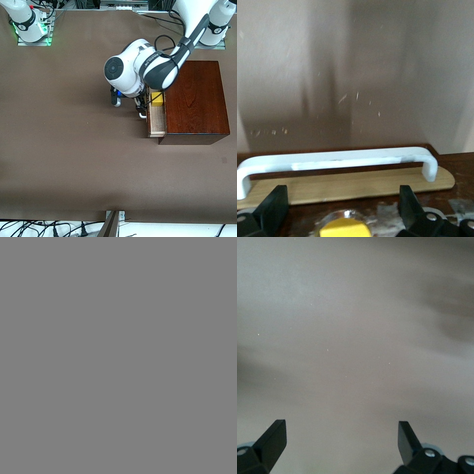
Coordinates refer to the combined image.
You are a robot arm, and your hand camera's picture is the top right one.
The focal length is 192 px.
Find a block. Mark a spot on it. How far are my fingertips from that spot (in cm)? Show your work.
Where the fingertips would meet: pixel (343, 192), depth ≈ 16.4 cm
Block: pixel (343, 229), depth ≈ 12.7 cm
Forward = object depth - fingertip depth = 12.7 - 16.4 = -3.7 cm
Right of the fingertips ≈ 0.2 cm
Down from the fingertips ≈ 1.1 cm
Distance = √(forward² + right² + down²) = √((-3.7)² + 0.2² + 1.1²) = 3.9 cm
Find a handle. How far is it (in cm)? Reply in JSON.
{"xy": [335, 160], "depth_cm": 14.6}
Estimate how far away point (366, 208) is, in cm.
15.2
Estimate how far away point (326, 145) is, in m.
0.32
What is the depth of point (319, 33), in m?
0.24
